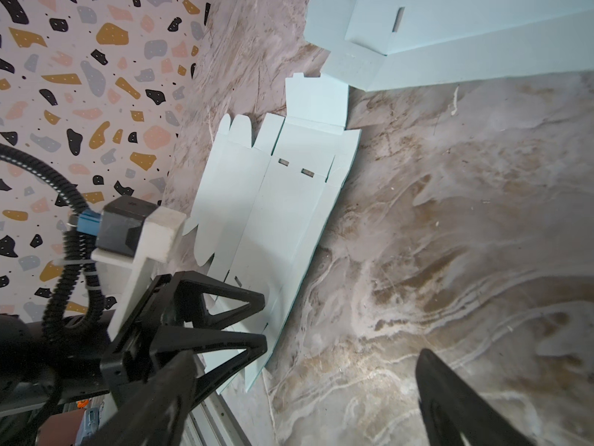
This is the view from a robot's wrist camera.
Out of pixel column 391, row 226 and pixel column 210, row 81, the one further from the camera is pixel column 210, row 81.
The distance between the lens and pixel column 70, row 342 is 19.0 cm.
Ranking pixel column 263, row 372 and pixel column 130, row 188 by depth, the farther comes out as pixel column 130, row 188.
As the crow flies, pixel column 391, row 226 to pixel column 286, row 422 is 18.1 cm.
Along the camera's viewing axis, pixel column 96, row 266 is 17.9 cm out.
